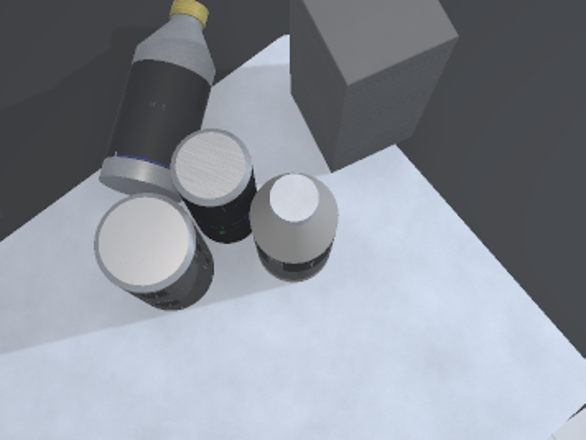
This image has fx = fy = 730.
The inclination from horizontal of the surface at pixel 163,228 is 0°.
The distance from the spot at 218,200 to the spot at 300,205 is 58 mm.
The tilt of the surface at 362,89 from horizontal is 90°.
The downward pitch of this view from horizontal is 77°.
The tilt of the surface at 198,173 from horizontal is 0°.
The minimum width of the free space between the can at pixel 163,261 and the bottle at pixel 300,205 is 36 mm.
